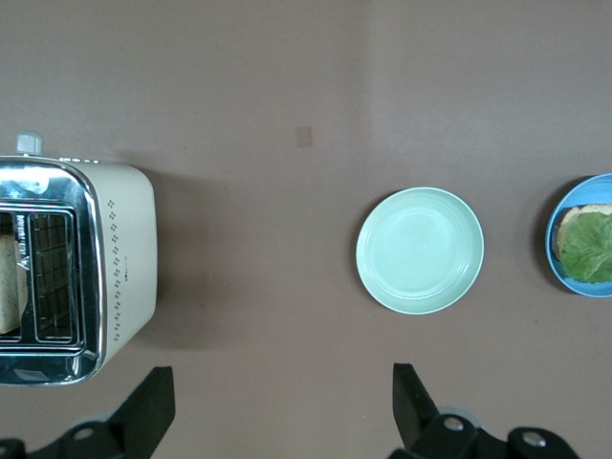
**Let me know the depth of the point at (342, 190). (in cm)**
Approximately 56.8 cm.

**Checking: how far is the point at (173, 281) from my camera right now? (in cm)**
Somewhere near 57.7 cm.

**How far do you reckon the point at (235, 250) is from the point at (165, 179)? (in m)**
About 0.148 m.

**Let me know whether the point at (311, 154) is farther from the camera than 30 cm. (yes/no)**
Yes.

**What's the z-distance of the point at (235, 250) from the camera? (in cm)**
Its depth is about 57.4 cm.

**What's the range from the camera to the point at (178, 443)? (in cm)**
61.9 cm.

